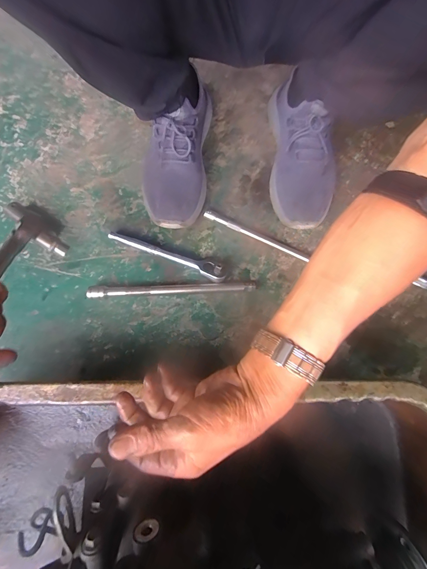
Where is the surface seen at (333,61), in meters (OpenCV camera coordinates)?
(0.143, -0.266, 0.340)

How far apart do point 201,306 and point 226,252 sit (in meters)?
0.097

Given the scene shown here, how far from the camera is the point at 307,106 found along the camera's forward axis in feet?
1.315

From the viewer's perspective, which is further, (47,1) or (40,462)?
(40,462)

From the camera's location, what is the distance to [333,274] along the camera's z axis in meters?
0.208

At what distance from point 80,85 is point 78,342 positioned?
459 mm

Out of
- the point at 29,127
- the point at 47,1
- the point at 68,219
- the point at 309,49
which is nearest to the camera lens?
the point at 47,1

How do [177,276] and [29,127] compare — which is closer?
[177,276]

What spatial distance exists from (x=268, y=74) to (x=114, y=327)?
537mm

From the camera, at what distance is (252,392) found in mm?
218

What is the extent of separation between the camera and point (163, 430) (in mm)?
204

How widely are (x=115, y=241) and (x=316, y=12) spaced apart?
37.7 cm

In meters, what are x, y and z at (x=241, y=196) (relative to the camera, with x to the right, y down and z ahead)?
(0.047, -0.151, 0.488)

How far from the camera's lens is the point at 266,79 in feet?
1.776

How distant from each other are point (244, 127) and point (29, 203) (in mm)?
385

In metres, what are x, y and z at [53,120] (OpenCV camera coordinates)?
(-0.285, -0.292, 0.508)

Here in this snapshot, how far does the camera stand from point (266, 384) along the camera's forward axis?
0.216 m

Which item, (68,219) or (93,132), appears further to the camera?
(93,132)

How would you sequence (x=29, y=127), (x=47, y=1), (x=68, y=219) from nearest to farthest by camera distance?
(x=47, y=1), (x=68, y=219), (x=29, y=127)

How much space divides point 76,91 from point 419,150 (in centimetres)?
57.0

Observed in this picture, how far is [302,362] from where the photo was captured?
0.686 ft

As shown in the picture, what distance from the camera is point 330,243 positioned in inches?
8.65

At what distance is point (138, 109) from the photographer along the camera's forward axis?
350 millimetres
